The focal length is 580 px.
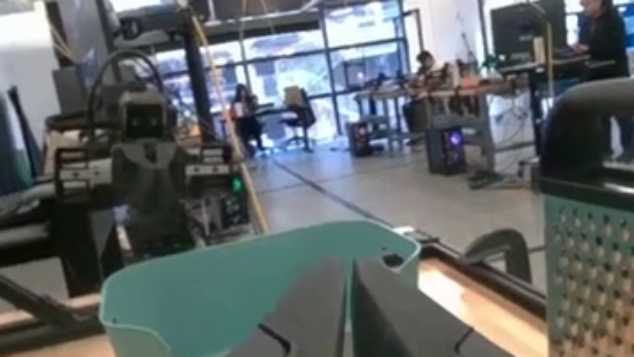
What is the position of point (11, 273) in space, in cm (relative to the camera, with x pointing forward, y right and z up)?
(116.3, -63.4, -19.7)

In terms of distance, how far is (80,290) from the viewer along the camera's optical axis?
1.22m

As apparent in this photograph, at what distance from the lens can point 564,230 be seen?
1.303 feet

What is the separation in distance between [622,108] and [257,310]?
0.42m

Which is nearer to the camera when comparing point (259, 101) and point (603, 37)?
point (603, 37)

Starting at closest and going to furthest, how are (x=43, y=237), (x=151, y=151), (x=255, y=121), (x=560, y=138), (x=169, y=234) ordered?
(x=560, y=138) < (x=151, y=151) < (x=169, y=234) < (x=43, y=237) < (x=255, y=121)

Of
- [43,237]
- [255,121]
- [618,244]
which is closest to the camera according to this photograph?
[618,244]

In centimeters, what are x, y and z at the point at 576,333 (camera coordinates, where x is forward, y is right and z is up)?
(39.9, 17.9, -10.7)

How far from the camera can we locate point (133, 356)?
0.44 meters

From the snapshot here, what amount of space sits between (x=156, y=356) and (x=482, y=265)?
17.54 inches

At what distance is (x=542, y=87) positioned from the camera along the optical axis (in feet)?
14.58

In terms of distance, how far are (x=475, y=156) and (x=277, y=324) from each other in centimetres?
518.9

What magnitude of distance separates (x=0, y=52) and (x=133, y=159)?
5.50 meters

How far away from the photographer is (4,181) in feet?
17.48

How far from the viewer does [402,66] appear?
19.188 feet

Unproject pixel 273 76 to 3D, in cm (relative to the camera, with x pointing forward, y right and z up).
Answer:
(580.5, -44.5, 102.7)

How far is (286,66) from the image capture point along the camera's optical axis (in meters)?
5.80

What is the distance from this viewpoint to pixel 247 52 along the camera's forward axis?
18.906 feet

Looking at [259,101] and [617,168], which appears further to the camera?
[259,101]

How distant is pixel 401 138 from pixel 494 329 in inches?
210.42

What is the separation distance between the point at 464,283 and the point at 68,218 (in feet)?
2.79

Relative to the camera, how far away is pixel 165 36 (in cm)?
150.8

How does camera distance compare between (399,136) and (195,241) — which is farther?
(399,136)
